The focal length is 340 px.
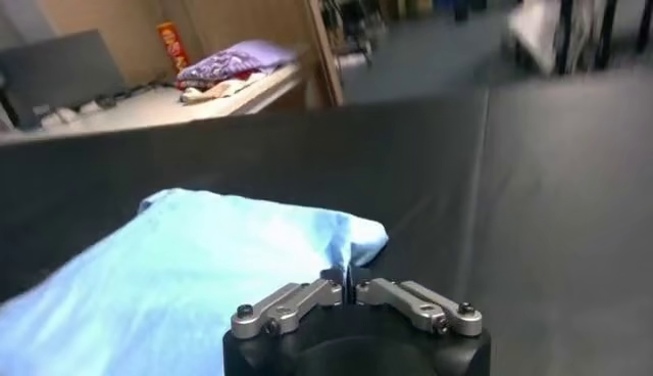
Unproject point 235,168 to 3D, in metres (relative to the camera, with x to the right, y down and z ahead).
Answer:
(-0.124, -0.034, 0.442)

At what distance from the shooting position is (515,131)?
0.309 m

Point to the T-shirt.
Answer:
(204,266)

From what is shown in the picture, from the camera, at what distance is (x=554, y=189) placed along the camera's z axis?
23.6 centimetres

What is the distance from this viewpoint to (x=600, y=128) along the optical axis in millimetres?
273

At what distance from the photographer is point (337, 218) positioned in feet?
0.870

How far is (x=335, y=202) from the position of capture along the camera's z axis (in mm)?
309

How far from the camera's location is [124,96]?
1.338 meters

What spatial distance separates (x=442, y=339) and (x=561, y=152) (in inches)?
8.32

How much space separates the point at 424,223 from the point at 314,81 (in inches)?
38.61

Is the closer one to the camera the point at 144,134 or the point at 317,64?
the point at 144,134

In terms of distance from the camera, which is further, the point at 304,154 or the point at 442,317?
the point at 304,154

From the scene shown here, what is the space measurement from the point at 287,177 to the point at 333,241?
14.3 cm

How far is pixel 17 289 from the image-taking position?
0.352 meters

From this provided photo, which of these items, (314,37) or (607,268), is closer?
(607,268)

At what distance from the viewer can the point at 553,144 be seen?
276 millimetres

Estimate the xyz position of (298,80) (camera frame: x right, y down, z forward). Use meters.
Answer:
(-0.097, -0.356, 1.053)

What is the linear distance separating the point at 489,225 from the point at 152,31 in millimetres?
1762
